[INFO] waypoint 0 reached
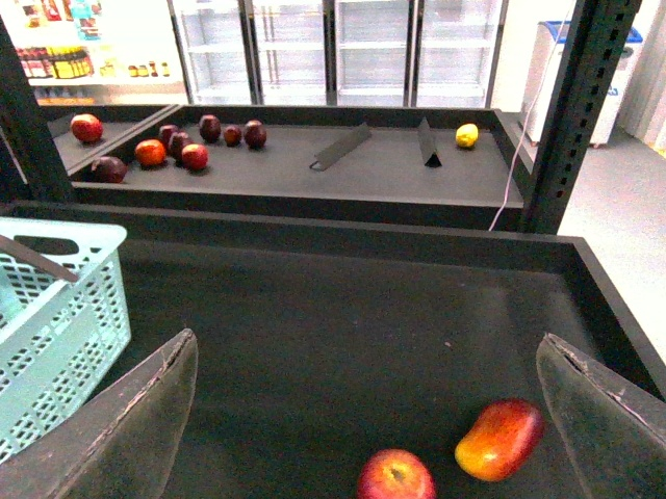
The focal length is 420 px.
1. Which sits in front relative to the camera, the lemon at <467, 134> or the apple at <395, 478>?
the apple
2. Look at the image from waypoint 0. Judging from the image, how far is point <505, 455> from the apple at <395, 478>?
128mm
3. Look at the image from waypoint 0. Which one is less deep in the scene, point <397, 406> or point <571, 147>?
point <397, 406>
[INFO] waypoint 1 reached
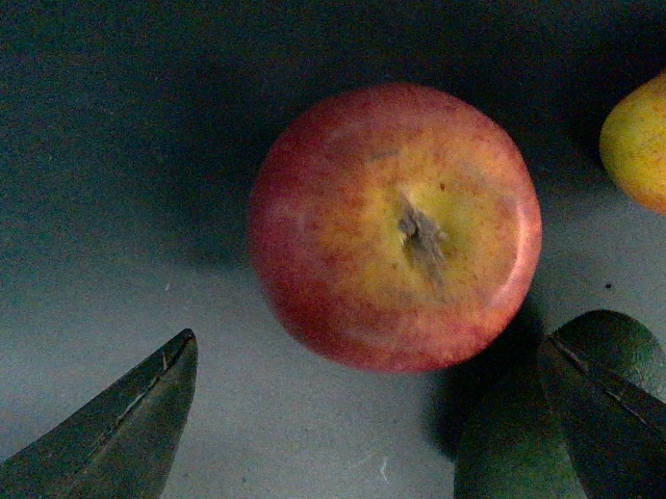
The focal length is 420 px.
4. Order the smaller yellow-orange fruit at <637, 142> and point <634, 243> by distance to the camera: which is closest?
the smaller yellow-orange fruit at <637, 142>
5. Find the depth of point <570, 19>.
153mm
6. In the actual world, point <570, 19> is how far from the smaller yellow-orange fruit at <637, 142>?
58mm
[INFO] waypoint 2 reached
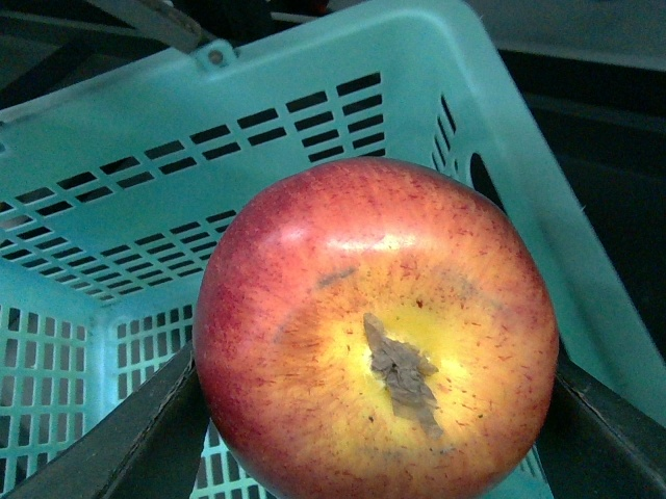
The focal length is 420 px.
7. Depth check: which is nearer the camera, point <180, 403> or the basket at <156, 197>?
point <180, 403>
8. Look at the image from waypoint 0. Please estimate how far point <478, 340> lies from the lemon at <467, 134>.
849mm
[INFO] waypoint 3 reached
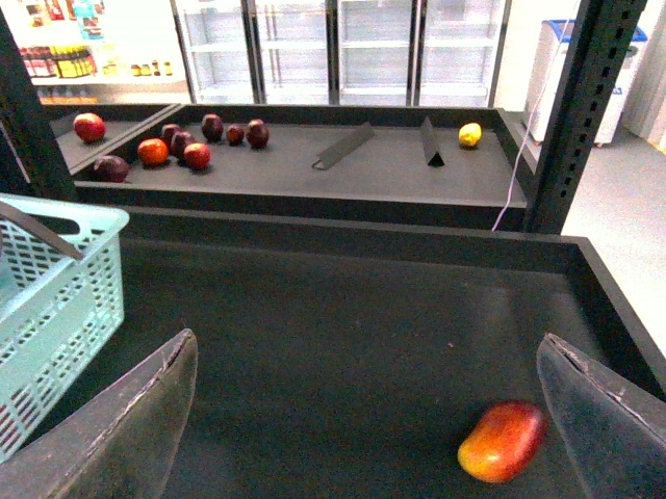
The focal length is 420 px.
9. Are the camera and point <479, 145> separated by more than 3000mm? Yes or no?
no
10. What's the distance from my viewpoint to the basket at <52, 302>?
467mm
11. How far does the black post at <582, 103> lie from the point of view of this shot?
646mm
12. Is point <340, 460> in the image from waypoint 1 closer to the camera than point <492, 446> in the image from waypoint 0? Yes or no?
yes
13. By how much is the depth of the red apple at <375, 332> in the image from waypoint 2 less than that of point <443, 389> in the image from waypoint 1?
99mm
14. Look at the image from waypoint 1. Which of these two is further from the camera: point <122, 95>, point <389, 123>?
point <122, 95>
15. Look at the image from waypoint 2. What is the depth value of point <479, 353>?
68mm
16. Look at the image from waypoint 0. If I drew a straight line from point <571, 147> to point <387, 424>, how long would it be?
542mm
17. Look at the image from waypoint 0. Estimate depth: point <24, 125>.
841mm
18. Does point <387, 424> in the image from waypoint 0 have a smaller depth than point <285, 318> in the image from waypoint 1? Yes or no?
no
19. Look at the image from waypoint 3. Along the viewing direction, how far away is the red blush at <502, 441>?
446mm
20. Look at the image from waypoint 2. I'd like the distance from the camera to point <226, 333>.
70mm
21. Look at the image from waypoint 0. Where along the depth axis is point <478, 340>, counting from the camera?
647mm
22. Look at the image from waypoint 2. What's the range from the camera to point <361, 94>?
234mm
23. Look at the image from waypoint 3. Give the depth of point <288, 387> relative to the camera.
576mm
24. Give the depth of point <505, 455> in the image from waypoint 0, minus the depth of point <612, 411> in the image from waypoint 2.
372mm
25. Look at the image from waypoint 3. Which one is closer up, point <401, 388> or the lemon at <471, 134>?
point <401, 388>
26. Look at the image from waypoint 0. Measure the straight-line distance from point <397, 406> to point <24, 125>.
907mm
